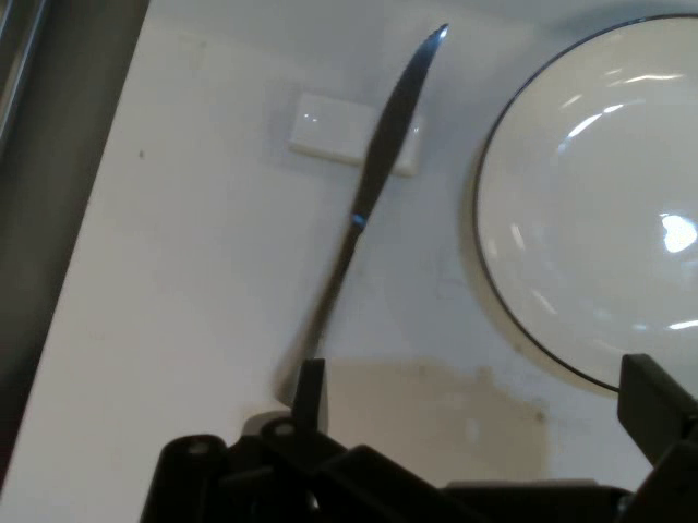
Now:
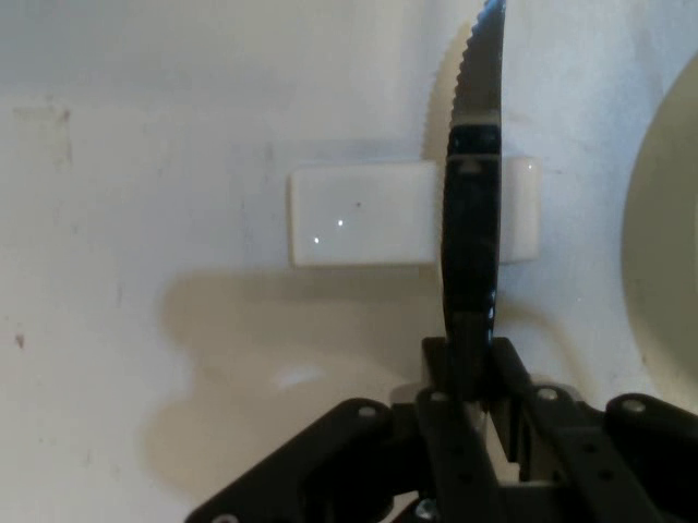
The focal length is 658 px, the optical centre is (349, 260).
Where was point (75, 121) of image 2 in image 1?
[206, 48]
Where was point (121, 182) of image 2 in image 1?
[218, 84]
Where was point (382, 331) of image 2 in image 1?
[325, 195]
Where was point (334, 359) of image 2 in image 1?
[296, 204]
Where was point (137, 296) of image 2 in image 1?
[207, 145]
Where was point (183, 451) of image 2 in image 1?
[204, 233]
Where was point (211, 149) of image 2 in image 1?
[267, 78]
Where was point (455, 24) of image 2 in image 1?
[409, 43]
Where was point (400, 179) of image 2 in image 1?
[354, 111]
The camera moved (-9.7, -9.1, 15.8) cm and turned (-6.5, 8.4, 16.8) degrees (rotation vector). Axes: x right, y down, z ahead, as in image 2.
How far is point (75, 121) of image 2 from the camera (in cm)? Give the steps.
In image 1: (206, 48)
Lens distortion: small
Corrected for the turn = (206, 48) rotated by (6.5, -8.4, -16.8) degrees = (20, 21)
Parallax in y = 21 - 121 = -100 px
Pixels from centre = 21 - 260 = -239 px
Depth = (focal length * move down - pixels from centre * move ahead) / parallax = (658 * (-9.1) - (-239) * 15.8) / (-100) = (-5987.8 - (-3776.2)) / (-100) = -2211.6 / (-100) = 22.1 cm
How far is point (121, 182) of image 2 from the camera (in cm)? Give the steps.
In image 1: (218, 84)
Lens distortion: small
Corrected for the turn = (218, 84) rotated by (6.5, -8.4, -16.8) degrees = (47, 56)
Parallax in y = 56 - 182 = -126 px
Pixels from centre = 56 - 260 = -204 px
Depth = (focal length * move down - pixels from centre * move ahead) / parallax = (658 * (-9.1) - (-204) * 15.8) / (-126) = (-5987.8 - (-3223.2)) / (-126) = -2764.6 / (-126) = 21.9 cm
